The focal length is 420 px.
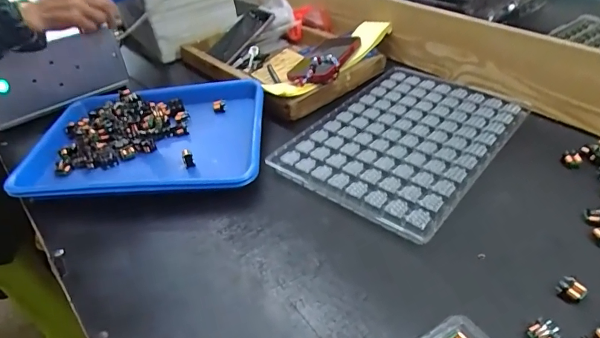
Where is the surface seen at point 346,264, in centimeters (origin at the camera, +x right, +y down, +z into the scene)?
(5.0, 10.4, 46.1)

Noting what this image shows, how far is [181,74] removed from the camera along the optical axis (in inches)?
36.57

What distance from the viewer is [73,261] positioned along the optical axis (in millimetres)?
488

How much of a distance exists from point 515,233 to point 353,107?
31.2cm

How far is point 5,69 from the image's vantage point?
2.077 ft

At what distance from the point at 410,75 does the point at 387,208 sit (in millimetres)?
338

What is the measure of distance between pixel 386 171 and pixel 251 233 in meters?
0.19

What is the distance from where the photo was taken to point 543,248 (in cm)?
45.5

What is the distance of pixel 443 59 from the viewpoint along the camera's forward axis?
754 mm

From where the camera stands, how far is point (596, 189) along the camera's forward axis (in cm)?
51.8

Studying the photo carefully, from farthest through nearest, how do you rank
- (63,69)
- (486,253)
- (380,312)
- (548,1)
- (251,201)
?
(548,1) > (63,69) > (251,201) > (486,253) > (380,312)

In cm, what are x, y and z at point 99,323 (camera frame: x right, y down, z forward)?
(-19.9, 15.4, 41.8)

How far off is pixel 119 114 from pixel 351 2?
51.0cm

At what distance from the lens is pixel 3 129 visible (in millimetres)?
711

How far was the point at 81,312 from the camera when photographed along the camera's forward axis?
0.43 meters

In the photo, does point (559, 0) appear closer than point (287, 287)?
No

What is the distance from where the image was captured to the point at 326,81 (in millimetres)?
698

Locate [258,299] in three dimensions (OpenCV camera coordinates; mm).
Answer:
(-42, 132, 425)

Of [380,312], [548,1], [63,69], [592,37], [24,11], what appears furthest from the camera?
[548,1]

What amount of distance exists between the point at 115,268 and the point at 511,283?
42.6cm

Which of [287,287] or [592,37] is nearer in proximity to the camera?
[287,287]

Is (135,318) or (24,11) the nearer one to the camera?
(135,318)

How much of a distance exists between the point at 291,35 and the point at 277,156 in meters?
0.42
